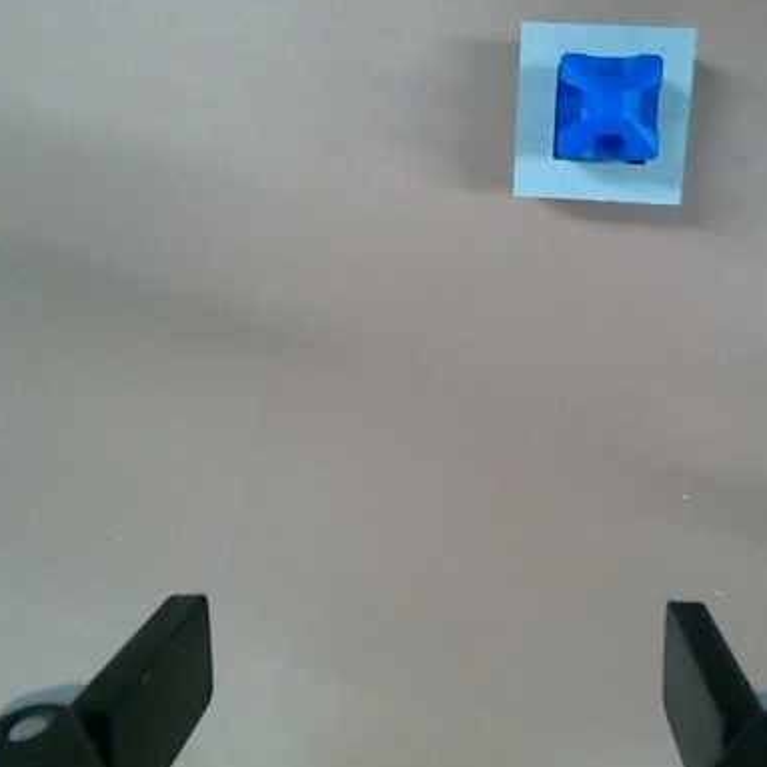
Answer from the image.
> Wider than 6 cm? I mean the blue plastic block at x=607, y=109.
no
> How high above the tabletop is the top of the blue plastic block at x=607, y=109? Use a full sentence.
The top of the blue plastic block at x=607, y=109 is 13.8 cm above the tabletop.
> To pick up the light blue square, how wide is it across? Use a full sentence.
Edge to edge, the light blue square spans 8.9 cm.
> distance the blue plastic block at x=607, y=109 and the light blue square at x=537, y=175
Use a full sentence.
In the real scene, the blue plastic block at x=607, y=109 and the light blue square at x=537, y=175 are separated by 7.4 cm, point to point.
